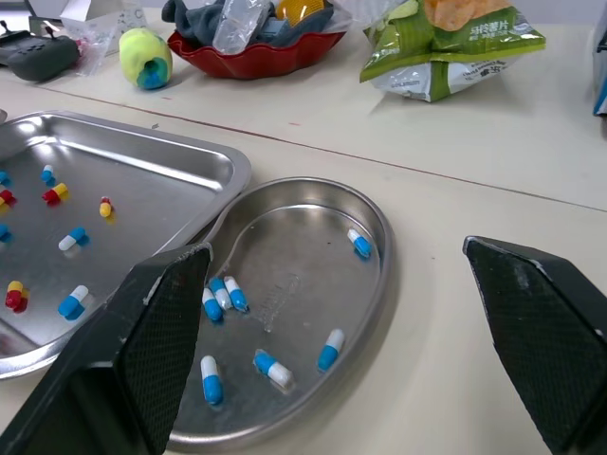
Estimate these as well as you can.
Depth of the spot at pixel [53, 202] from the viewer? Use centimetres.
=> 30.8 centimeters
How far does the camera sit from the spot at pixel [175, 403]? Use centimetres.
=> 7.5 centimeters
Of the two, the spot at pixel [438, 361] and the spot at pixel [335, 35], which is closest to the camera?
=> the spot at pixel [438, 361]
